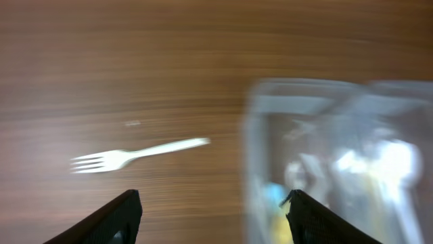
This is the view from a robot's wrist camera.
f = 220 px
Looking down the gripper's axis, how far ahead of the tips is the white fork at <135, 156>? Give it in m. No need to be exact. 0.18 m
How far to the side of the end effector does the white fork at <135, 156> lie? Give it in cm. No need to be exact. left 11 cm
